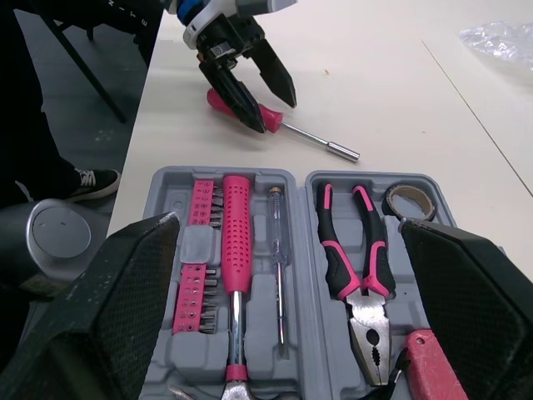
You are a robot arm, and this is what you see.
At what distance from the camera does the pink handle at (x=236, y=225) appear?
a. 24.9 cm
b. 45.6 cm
a
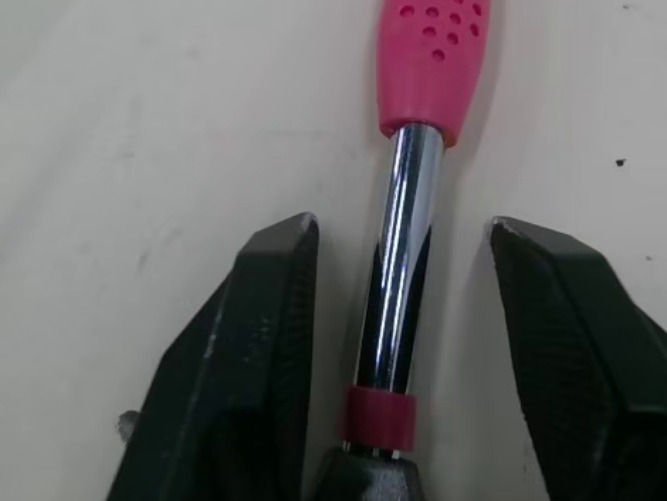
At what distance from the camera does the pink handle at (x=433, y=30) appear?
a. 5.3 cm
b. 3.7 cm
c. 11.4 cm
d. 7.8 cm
c
